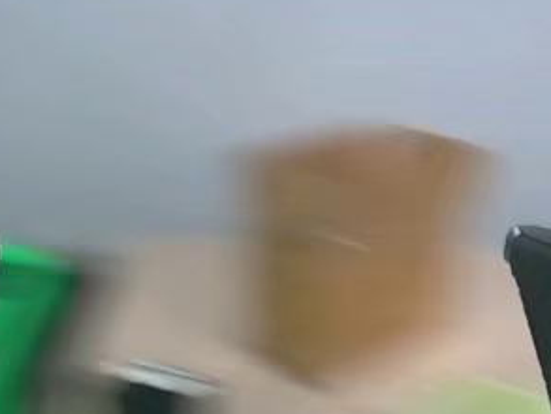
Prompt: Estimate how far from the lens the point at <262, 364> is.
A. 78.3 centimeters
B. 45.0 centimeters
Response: B

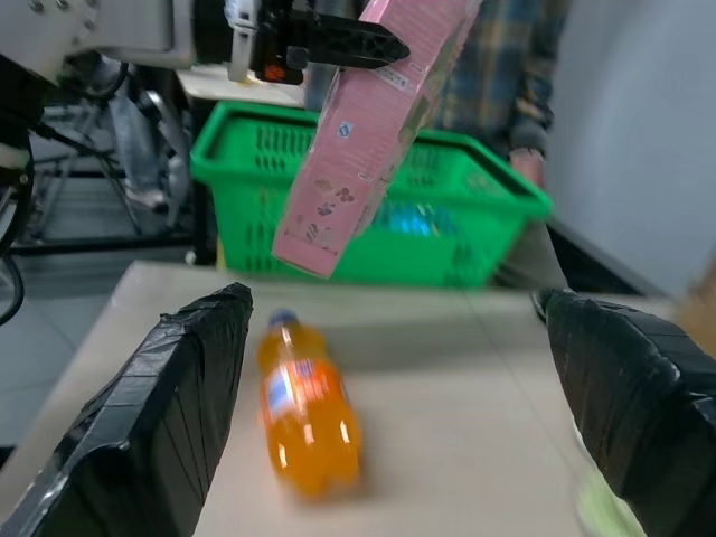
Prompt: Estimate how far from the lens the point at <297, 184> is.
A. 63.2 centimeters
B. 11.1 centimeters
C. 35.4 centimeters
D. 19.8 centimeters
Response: C

